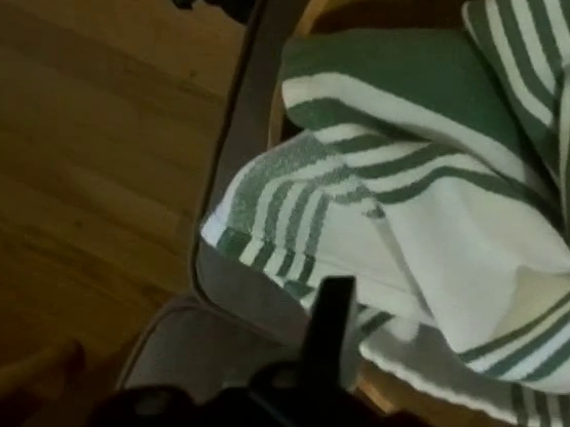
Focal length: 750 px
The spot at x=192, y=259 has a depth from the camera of 58.1 centimetres.
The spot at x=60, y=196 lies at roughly 114.3 centimetres from the camera.
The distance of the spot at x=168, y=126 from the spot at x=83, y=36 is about 16.8 centimetres.
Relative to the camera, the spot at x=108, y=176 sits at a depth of 110.1 centimetres.
